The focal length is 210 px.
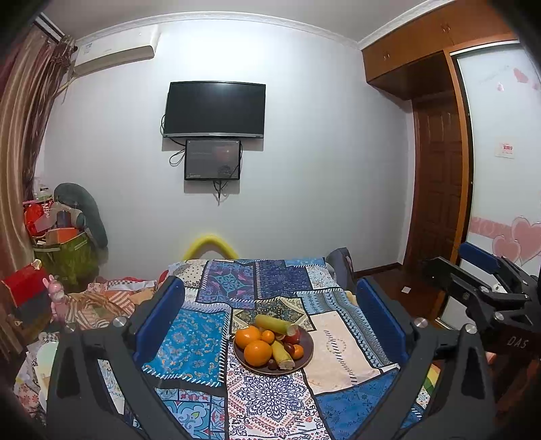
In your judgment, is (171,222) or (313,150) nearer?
(171,222)

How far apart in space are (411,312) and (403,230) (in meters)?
1.039

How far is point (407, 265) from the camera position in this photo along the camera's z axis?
200.7cm

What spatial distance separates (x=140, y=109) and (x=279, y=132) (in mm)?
1117

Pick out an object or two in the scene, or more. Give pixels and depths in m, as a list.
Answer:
- blue patchwork cloth (189, 338): 0.431 m
- dark brown plate (306, 352): 0.419 m

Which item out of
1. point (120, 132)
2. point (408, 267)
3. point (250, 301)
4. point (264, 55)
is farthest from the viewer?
point (408, 267)

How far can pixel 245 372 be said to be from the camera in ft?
1.176

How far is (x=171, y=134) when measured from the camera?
1.248 metres

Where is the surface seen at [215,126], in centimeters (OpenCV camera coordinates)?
(-39.1, -63.9, 132.2)

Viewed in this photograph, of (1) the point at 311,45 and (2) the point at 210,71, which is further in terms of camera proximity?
(1) the point at 311,45

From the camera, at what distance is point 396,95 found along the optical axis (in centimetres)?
174.3

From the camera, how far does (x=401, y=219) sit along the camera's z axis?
6.750 ft

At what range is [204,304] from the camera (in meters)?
0.592

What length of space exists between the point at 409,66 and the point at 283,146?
1.345 m

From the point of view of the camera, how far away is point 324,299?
27.26 inches

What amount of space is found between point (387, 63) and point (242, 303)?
2125mm

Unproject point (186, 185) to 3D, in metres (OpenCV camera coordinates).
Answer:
(-0.616, -0.235, 1.417)

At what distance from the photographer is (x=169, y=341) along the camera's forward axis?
15.64 inches
